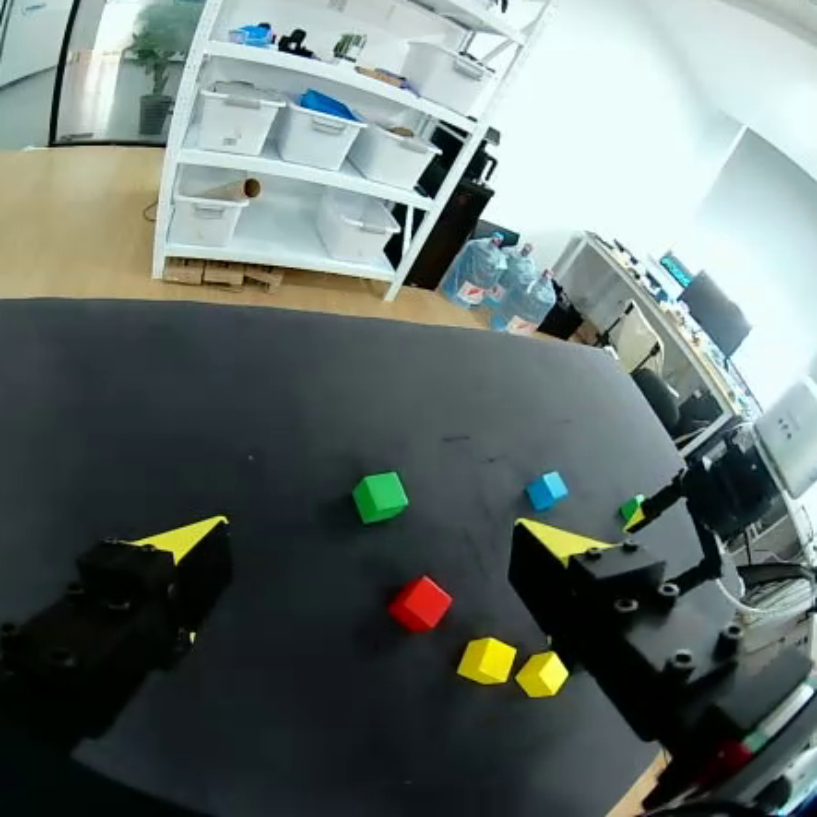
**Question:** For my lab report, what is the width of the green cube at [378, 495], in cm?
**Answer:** The true width of the green cube at [378, 495] is 4.0 cm.

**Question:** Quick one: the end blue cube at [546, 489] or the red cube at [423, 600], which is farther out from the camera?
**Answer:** Seen from the camera, of the red cube at [423, 600] and the end blue cube at [546, 489] the further one is the end blue cube.

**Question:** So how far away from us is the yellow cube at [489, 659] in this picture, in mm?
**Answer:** The z-distance from the camera to the yellow cube at [489, 659] is 226 mm.

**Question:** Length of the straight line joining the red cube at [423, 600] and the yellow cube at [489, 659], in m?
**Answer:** Between the red cube at [423, 600] and the yellow cube at [489, 659], the distance is 0.075 m.

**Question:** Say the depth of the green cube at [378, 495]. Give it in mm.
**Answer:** The green cube at [378, 495] appears at a camera distance of 294 mm.

